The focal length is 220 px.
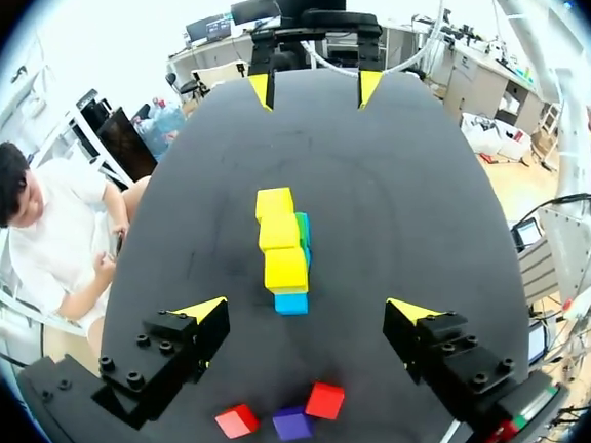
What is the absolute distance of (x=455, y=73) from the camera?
1185 millimetres

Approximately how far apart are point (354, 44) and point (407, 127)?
231.9 centimetres

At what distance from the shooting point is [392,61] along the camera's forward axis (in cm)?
206.4

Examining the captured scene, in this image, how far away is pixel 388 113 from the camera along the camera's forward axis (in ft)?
1.29

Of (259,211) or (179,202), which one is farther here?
(179,202)

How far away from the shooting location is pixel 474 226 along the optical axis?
24.0 centimetres

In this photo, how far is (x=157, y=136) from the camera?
156.7 cm

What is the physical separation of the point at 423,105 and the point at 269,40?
429 mm

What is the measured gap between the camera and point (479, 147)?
124.3 centimetres

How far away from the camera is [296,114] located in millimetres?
421

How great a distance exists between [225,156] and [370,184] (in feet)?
0.86

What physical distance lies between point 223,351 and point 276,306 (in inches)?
3.68

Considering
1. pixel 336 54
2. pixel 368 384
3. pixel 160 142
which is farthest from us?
pixel 336 54

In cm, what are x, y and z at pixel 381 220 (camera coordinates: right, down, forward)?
(11.2, -0.1, 26.8)

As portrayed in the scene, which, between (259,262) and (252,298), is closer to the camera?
(252,298)

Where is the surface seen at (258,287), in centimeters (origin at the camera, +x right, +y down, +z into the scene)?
(-4.5, 7.8, 24.6)

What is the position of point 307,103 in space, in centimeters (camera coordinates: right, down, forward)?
(2.5, -27.2, 44.3)

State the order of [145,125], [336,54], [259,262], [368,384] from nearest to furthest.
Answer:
[368,384] → [259,262] → [145,125] → [336,54]

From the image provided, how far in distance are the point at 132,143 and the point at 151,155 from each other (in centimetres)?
24.3

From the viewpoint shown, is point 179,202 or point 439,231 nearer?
point 439,231

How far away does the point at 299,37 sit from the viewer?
17.1 centimetres

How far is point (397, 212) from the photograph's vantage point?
27.1cm

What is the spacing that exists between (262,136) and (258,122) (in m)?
0.06
